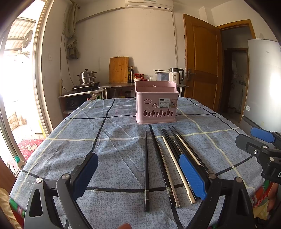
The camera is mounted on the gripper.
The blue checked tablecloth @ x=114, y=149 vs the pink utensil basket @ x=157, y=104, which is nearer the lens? the blue checked tablecloth
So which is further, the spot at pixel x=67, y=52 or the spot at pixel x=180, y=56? the spot at pixel x=180, y=56
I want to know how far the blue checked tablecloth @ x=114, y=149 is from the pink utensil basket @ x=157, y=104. approximately 20 cm
